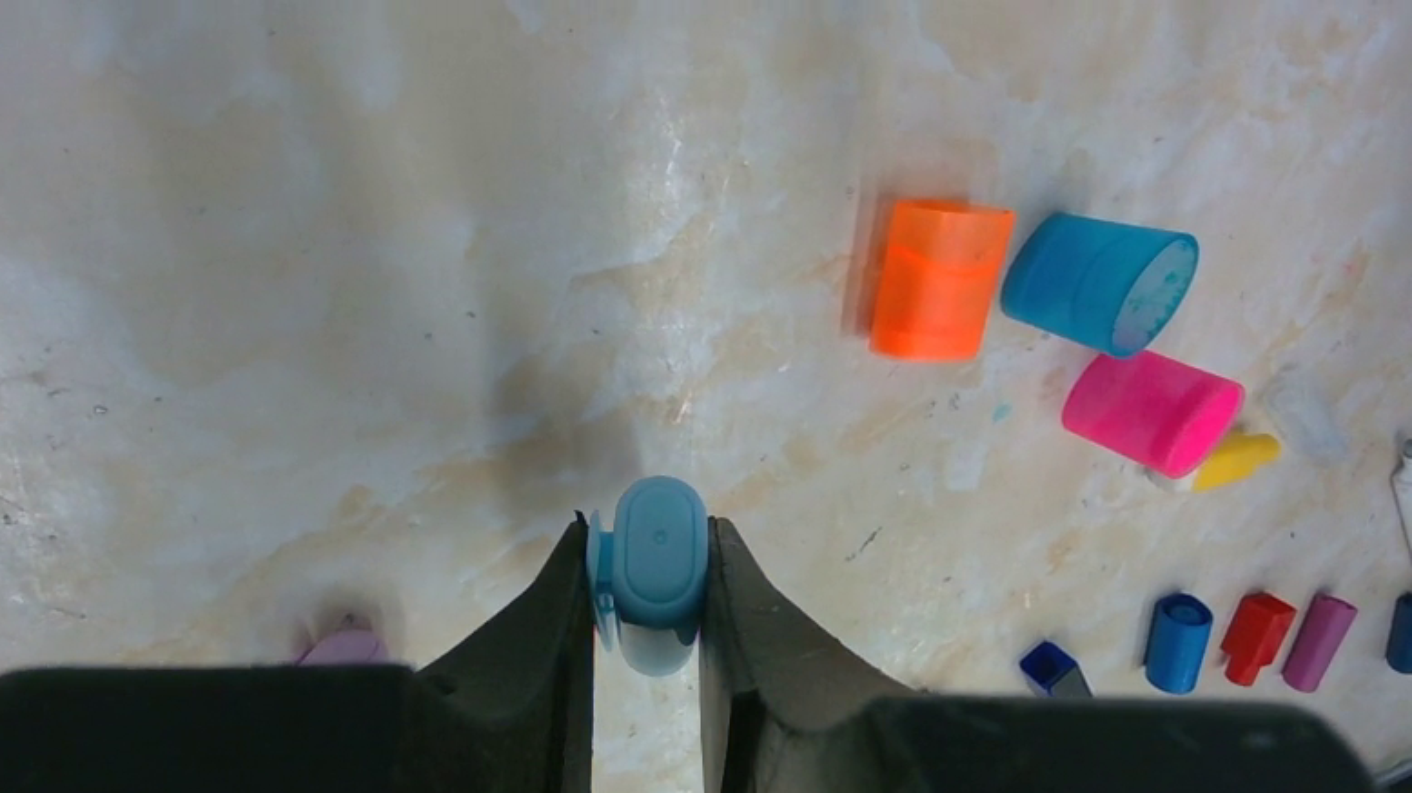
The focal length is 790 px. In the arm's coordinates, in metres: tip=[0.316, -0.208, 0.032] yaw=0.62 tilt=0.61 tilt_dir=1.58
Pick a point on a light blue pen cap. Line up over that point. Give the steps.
Light blue pen cap: pixel (657, 577)
Where the gripper would land: (624, 498)
Offset right in the picture ≈ -0.011 m, ignoring height (the point only appears right of the landing spot because of the viewpoint)
Offset up in the picture ≈ 0.012 m, ignoring height (the point only appears below the landing spot because of the viewpoint)
Picture right, in the arm's axes = (cos(yaw), sin(yaw)) = (cos(0.62), sin(0.62)) = (0.814, 0.581)
Picture up, in the arm's axes = (-sin(yaw), cos(yaw)) = (-0.581, 0.814)
Move = offset right × picture right + offset up × picture up = -0.011 × (0.814, 0.581) + 0.012 × (-0.581, 0.814) = (-0.016, 0.003) m
Goal = tip + move = (0.316, -0.208) + (-0.016, 0.003) = (0.300, -0.205) m
Length of the move = √((-0.016)² + 0.003²) = 0.016 m
Lined up before the move (within 0.02 m)? 0.016 < 0.02, so yes
